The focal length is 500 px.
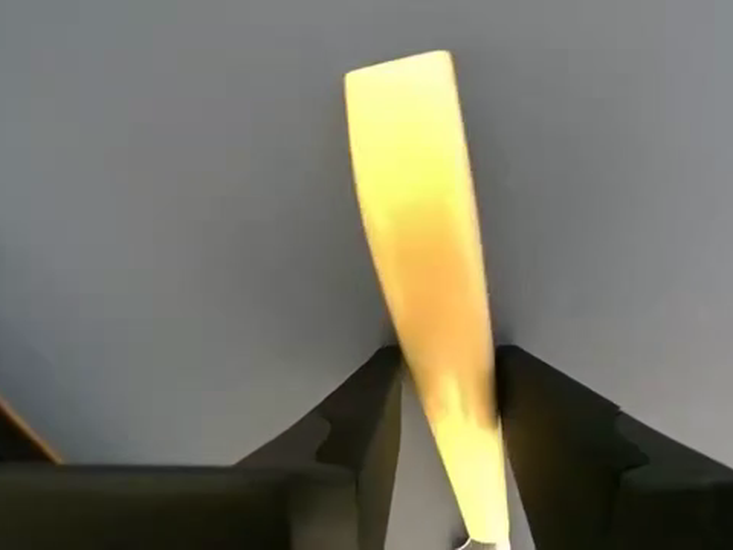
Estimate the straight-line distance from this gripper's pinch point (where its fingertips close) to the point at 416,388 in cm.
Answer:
0.9

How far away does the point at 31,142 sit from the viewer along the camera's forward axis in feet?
0.319

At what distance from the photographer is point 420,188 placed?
84mm

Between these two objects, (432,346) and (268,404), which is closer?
(432,346)

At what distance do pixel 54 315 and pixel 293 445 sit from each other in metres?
0.079

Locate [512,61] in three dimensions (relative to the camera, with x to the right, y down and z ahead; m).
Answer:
(0.026, -0.037, 0.085)

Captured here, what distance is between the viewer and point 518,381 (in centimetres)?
8.8

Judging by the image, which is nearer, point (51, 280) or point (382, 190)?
point (382, 190)

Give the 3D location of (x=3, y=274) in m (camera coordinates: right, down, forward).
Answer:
(-0.077, 0.000, 0.110)

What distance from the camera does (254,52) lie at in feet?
0.288

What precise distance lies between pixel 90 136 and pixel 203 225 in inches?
1.00

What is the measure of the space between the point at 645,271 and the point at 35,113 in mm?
123

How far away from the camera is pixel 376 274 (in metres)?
0.104

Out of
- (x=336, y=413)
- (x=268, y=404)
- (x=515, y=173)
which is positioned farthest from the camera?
(x=268, y=404)

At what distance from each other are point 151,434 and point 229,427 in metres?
0.020

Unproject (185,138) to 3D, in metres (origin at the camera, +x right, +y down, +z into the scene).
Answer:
(-0.034, -0.026, 0.095)

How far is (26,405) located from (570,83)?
0.462 feet

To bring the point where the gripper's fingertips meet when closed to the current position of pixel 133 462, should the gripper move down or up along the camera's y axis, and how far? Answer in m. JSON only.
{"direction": "down", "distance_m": 0.028}

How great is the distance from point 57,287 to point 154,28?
0.193 ft

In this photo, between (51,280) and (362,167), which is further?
(51,280)

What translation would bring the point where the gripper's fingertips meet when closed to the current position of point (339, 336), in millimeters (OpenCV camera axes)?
(-24, -6, 2)

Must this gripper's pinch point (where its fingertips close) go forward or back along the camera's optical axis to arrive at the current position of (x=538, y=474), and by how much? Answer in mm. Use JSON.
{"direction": "back", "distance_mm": 29}

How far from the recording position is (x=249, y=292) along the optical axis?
0.108 metres

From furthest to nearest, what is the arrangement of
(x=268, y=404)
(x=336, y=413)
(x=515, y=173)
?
(x=268, y=404), (x=515, y=173), (x=336, y=413)

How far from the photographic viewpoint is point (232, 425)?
0.122 metres

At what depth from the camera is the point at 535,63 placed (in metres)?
0.085

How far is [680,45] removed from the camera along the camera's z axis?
82 mm
